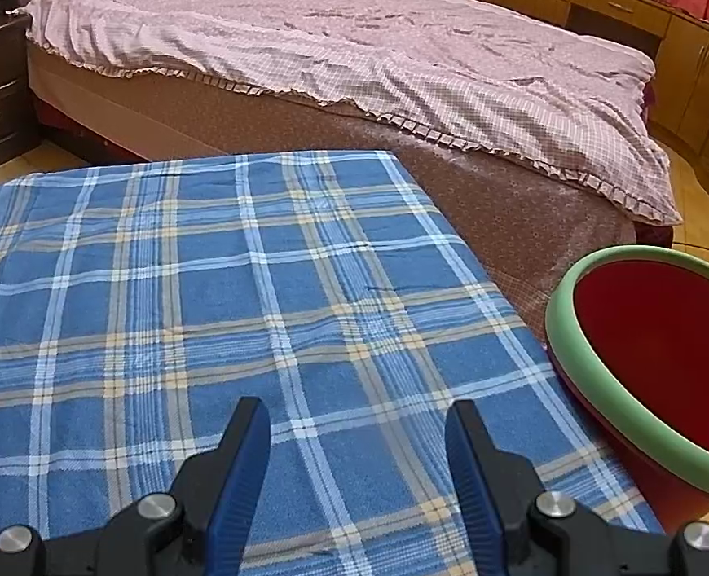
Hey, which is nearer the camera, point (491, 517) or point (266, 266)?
Point (491, 517).
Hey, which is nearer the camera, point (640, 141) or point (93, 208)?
Point (93, 208).
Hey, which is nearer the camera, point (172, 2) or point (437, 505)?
Point (437, 505).
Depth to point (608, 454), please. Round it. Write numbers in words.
Twenty-six centimetres.
